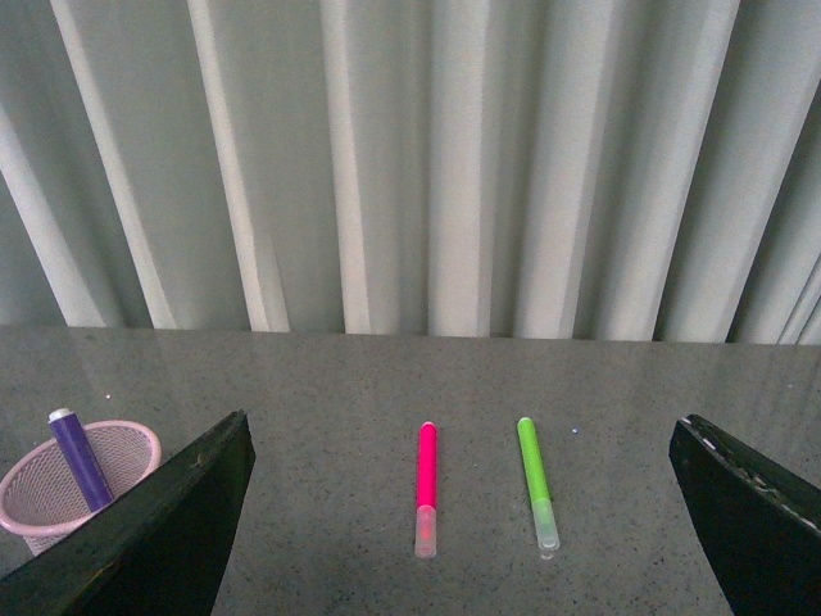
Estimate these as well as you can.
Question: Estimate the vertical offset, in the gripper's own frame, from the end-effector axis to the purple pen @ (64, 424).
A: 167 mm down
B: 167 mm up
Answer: A

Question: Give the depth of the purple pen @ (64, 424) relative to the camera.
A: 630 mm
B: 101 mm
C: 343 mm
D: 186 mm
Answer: C

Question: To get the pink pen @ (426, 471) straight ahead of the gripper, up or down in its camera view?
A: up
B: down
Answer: B

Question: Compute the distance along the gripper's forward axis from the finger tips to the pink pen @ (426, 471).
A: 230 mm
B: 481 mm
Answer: A

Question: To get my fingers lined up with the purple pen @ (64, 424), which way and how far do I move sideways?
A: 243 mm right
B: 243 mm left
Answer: B

